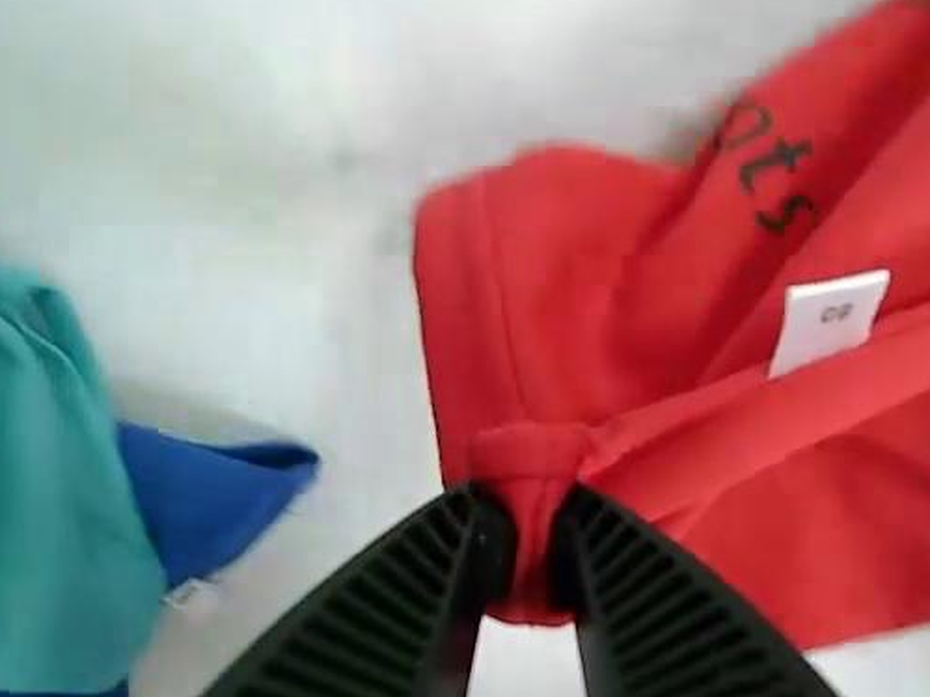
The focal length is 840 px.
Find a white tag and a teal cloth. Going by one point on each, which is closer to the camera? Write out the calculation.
White tag: at (196, 599), depth ≈ 24.8 cm
Teal cloth: at (73, 580), depth ≈ 17.8 cm
Depths: 17.8 < 24.8
Closer to the camera: teal cloth
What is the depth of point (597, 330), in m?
0.198
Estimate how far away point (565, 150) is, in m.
0.196
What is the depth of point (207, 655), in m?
0.256
